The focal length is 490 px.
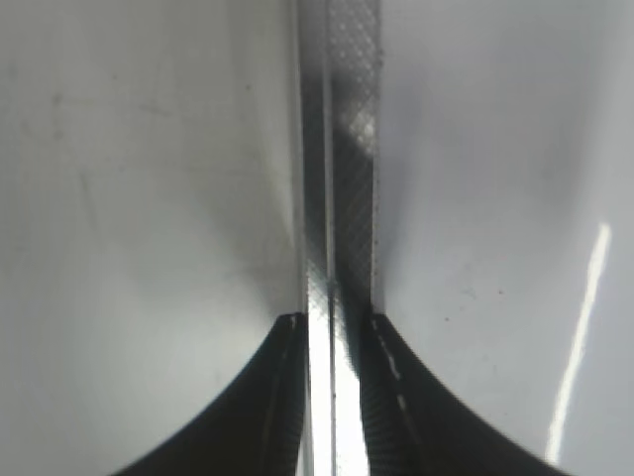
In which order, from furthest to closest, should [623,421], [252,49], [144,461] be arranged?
[623,421], [252,49], [144,461]

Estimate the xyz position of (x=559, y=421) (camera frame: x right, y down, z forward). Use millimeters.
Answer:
(68, 56, 138)

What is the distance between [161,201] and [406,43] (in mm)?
62

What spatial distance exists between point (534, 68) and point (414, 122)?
29 millimetres

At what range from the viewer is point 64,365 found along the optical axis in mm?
121

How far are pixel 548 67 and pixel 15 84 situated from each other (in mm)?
110

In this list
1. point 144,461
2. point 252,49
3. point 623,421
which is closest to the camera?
point 144,461

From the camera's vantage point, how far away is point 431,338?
121 mm

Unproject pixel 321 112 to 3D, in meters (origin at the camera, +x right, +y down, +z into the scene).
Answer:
(0.001, -0.022, 0.098)

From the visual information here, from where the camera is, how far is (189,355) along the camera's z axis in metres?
0.126

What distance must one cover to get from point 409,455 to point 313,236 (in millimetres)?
53

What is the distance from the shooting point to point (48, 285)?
115mm

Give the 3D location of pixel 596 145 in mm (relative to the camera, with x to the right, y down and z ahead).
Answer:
(63, -17, 110)

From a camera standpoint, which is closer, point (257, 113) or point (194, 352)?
point (257, 113)

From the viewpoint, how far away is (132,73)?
0.100 meters

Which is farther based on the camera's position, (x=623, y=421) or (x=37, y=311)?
(x=623, y=421)

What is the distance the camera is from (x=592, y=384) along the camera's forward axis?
0.441 feet

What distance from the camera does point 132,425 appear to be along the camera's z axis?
13.1 centimetres

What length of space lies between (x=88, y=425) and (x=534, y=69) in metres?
0.139

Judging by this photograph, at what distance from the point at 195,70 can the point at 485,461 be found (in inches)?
3.30

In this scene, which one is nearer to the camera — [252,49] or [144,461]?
[144,461]

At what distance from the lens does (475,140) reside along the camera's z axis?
0.345 ft

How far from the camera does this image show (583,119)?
11.1cm
